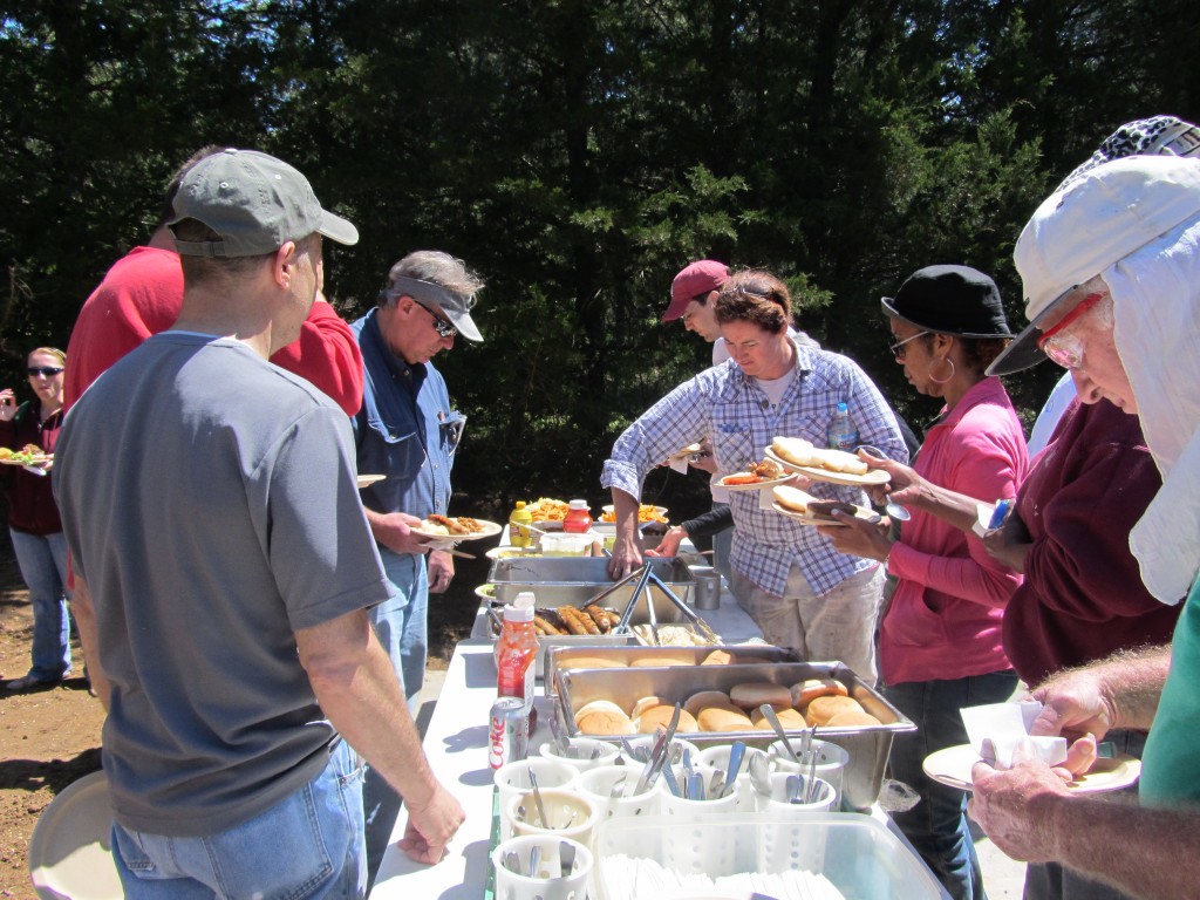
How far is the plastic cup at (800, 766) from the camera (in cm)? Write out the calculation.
Edges: (768, 748), (842, 792)
Real size ≈ 16.0 cm
Apparent size = √((842 − 768)² + (792 − 748)²) = 86 px
Focal length ≈ 840 px
Depth = focal length × real size / apparent size = 840 × 16.0 / 86 = 156.3 cm
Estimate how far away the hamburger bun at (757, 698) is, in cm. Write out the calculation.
Edges: (729, 697), (791, 695)
Real size ≈ 14.0 cm
Apparent size = √((791 − 729)² + (697 − 695)²) = 62 px
Depth = focal length × real size / apparent size = 840 × 14.0 / 62 = 189.7 cm
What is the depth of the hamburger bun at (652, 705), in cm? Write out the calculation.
Edges: (631, 718), (672, 704)
Real size ≈ 9.7 cm
Apparent size = √((672 − 631)² + (718 − 704)²) = 43 px
Depth = focal length × real size / apparent size = 840 × 9.7 / 43 = 189.5 cm
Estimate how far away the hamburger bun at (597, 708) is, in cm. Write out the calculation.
Edges: (574, 716), (627, 715)
Real size ≈ 11.5 cm
Apparent size = √((627 − 574)² + (716 − 715)²) = 53 px
Depth = focal length × real size / apparent size = 840 × 11.5 / 53 = 182.3 cm
